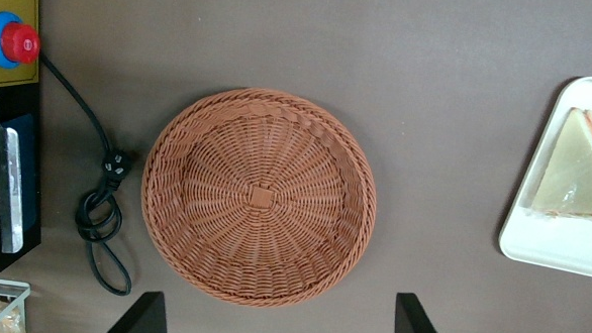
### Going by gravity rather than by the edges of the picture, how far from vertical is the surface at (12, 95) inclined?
6 deg

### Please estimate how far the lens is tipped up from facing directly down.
17 deg

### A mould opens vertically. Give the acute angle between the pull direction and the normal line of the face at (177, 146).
60 deg

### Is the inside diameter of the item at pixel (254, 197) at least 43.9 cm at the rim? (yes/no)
no

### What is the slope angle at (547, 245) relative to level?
1 deg

